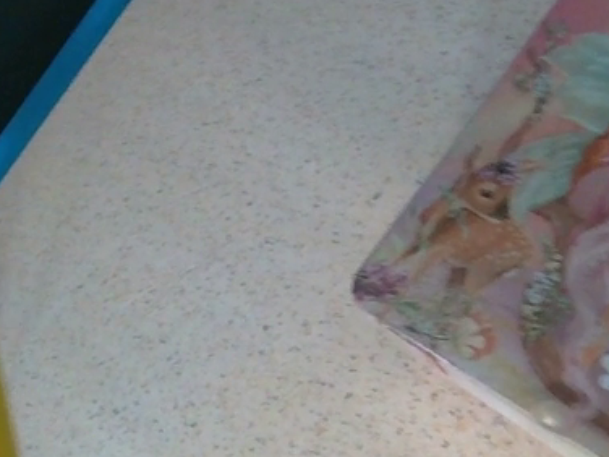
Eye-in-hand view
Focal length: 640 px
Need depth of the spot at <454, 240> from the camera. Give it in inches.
10 in
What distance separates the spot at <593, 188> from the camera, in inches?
10 in
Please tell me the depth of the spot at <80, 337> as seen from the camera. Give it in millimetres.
463 mm
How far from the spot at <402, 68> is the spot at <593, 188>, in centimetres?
22 cm
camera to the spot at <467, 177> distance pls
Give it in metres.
0.27 m
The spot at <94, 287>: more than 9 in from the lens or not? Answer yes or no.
yes
